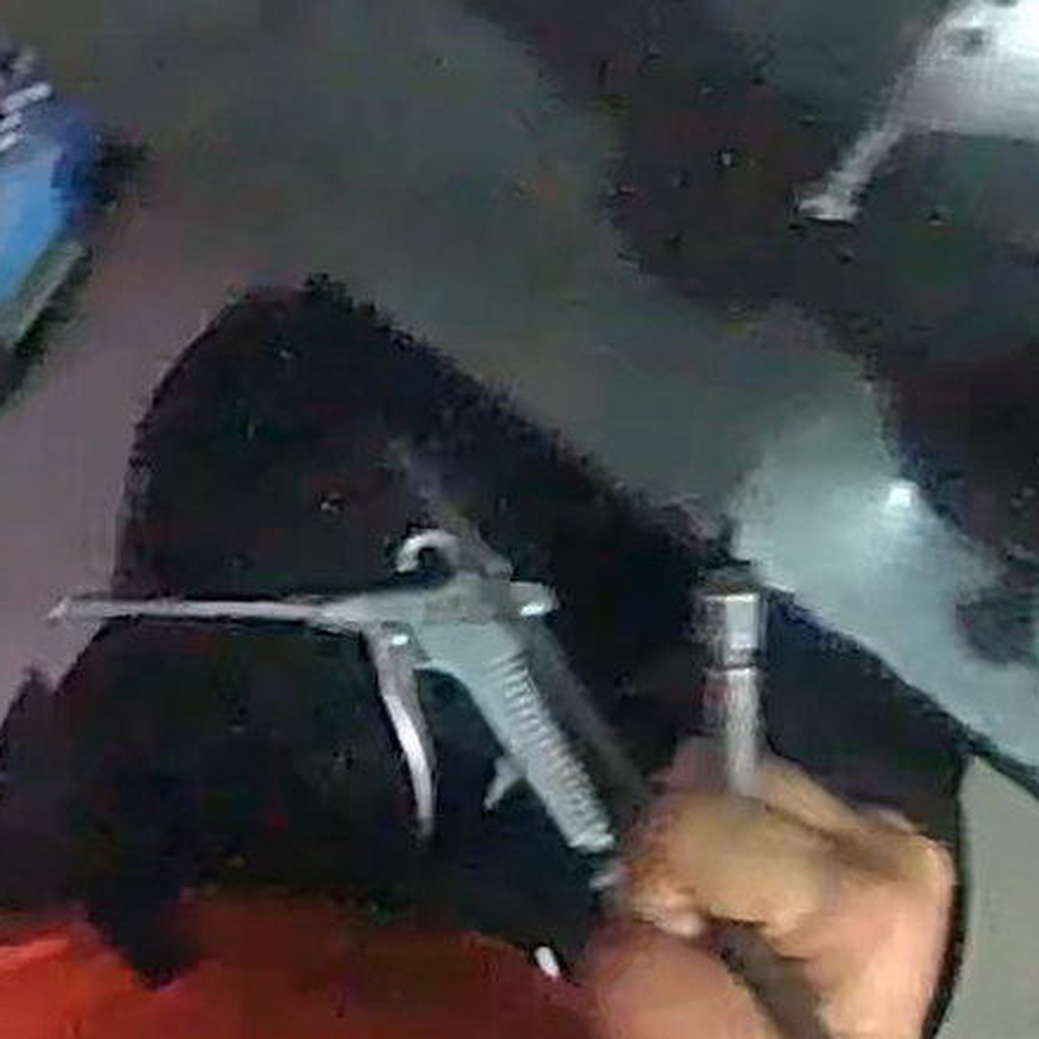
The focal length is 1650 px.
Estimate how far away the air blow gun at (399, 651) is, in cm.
58.9
